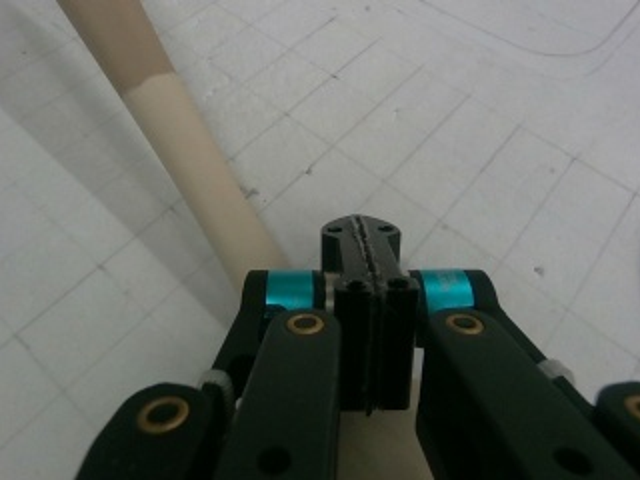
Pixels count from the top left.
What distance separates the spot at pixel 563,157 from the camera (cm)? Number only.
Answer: 13.6
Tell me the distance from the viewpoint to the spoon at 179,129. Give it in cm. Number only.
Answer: 10.8
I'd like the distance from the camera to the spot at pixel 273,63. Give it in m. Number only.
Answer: 0.149
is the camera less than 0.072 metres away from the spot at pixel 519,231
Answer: No.
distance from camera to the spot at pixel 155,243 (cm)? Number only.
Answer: 11.5
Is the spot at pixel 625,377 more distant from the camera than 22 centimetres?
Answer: No.
